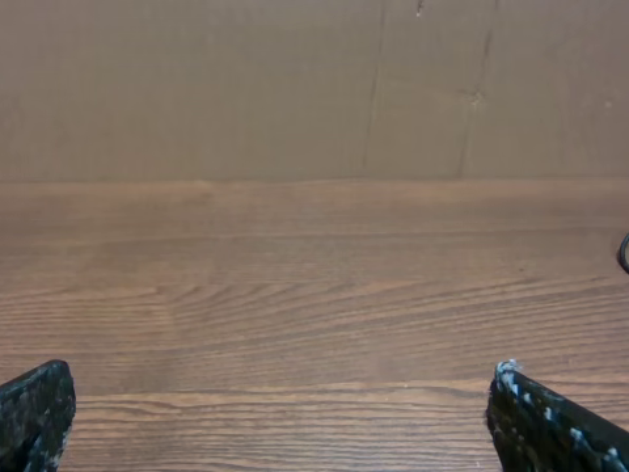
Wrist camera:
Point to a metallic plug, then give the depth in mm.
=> Not in frame.
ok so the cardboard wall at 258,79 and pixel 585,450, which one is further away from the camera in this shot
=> cardboard wall at 258,79
